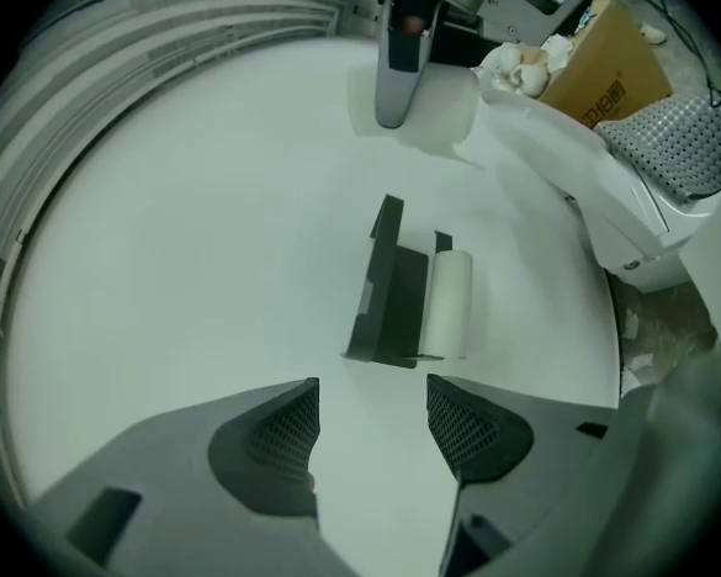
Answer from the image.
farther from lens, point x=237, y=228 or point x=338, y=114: Point x=338, y=114
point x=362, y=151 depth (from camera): 0.308 m
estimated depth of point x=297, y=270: 0.223 m
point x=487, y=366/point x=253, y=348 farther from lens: Point x=487, y=366
